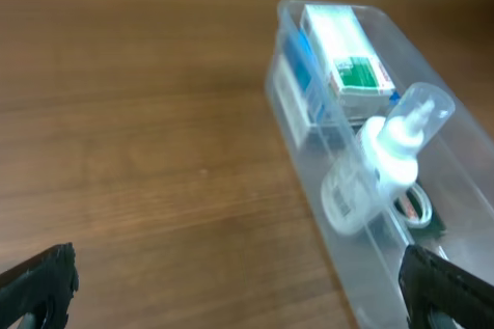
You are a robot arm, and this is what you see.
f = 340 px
1. The bottle at (392,137): how wide?
about 5.1 cm
2. How far from the camera would you say the bottle at (392,137) is?
about 23.0 cm
